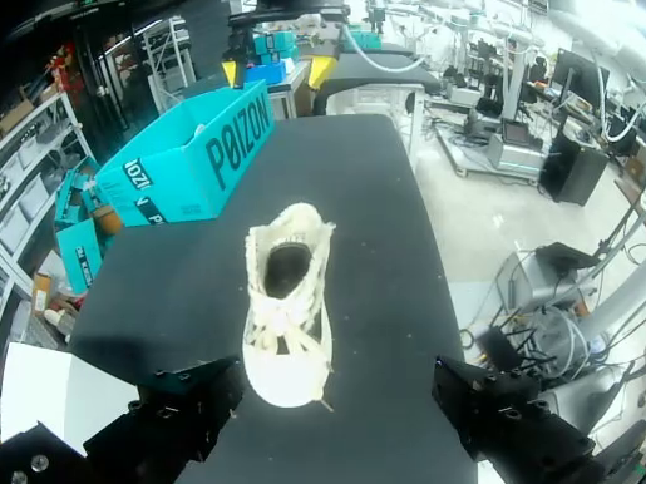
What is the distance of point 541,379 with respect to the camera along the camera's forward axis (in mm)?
622

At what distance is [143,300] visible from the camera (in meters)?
0.362

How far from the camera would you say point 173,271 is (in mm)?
394

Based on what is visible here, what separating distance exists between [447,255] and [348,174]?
936mm

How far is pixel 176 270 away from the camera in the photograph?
0.395 metres

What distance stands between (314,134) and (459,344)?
0.587 meters

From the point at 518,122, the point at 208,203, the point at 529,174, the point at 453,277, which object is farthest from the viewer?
the point at 529,174

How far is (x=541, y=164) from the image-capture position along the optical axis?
1449mm

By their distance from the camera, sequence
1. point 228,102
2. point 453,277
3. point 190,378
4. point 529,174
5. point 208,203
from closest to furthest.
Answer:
point 190,378, point 208,203, point 228,102, point 453,277, point 529,174

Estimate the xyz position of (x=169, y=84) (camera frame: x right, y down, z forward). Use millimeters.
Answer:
(-2293, -2403, 2957)

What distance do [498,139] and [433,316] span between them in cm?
182.5

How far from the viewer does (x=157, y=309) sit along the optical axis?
0.347m

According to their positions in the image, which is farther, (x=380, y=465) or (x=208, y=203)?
(x=208, y=203)

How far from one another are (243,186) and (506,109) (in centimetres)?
206.0

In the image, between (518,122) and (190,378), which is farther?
(518,122)

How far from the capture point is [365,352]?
27.6cm

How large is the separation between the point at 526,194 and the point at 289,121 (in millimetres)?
1755

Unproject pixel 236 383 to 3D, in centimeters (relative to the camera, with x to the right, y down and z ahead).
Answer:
(-3.8, 5.9, 9.7)

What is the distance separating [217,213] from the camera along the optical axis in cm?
46.9

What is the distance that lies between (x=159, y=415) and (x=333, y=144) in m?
0.622

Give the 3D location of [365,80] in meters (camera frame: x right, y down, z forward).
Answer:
(0.192, -0.797, 1.118)

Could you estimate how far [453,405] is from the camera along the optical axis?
0.078 m

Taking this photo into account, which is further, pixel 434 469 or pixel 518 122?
pixel 518 122
